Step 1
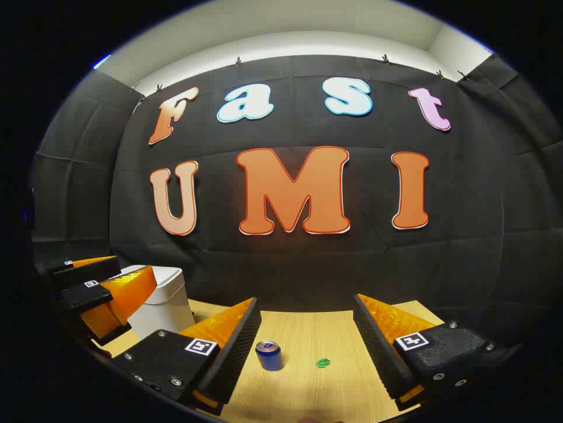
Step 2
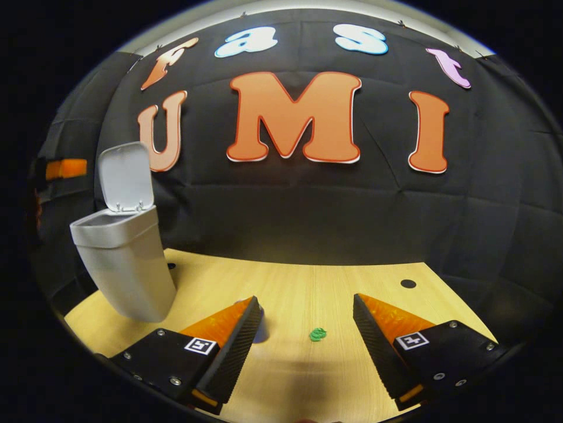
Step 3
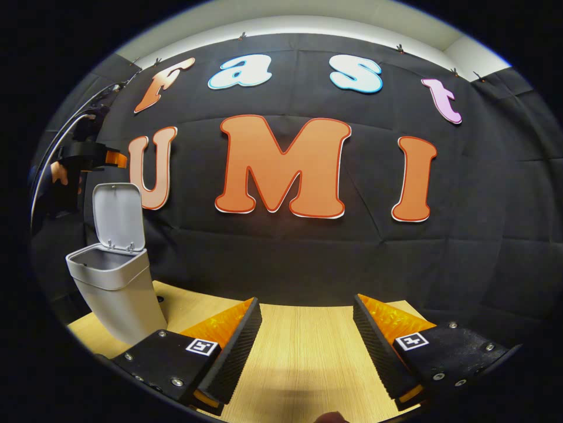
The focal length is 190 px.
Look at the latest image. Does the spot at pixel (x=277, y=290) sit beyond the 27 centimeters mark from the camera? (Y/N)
Y.
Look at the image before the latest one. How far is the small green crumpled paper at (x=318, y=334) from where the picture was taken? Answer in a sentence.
It's 32.6 centimeters away.
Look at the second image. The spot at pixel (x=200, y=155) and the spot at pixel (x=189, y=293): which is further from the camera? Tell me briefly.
Farther: the spot at pixel (x=200, y=155)
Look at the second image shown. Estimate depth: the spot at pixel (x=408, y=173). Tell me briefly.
Somewhere near 48.9 centimeters.
